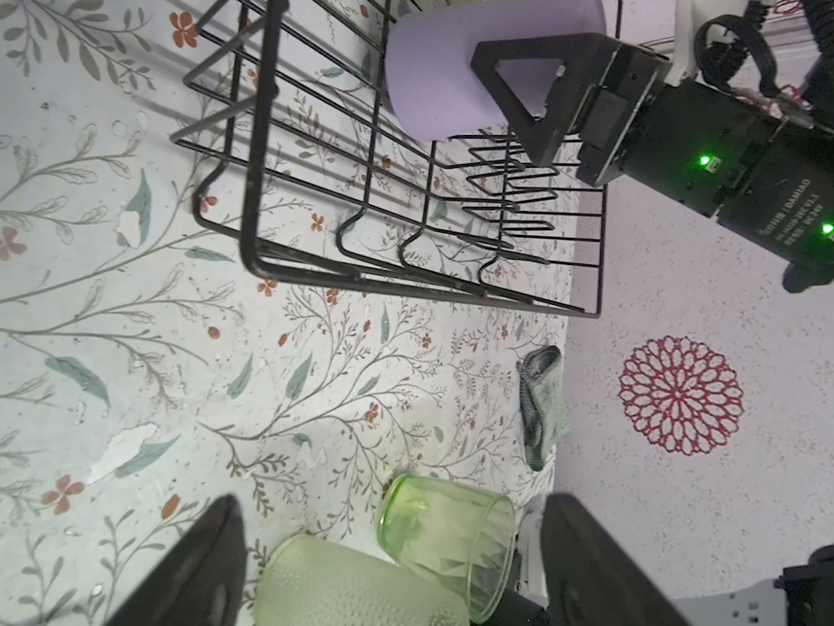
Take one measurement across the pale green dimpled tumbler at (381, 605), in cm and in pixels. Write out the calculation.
Actual span: about 12.7 cm
Endpoints: (254, 605), (463, 605)
Apparent span = 463 - 254 = 209 px
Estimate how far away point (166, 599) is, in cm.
6.5
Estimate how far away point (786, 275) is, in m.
0.238
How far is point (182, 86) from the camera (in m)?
0.239
